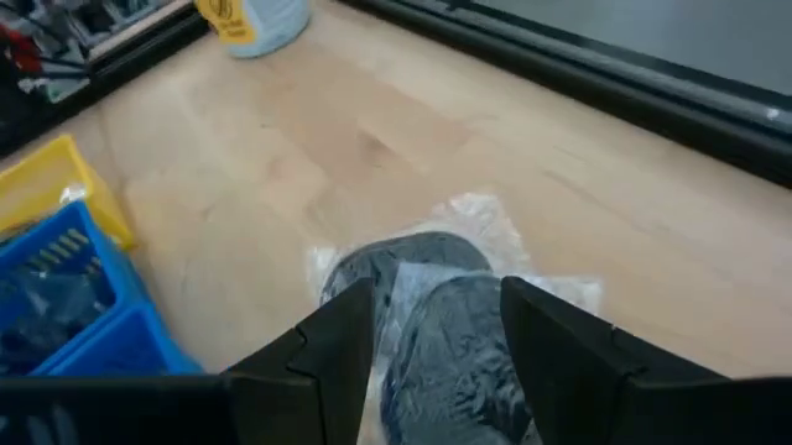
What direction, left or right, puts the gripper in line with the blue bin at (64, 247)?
left
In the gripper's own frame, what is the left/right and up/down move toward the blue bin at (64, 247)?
231 millimeters to the left and 50 millimeters down
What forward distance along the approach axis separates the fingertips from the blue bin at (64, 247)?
143 millimeters
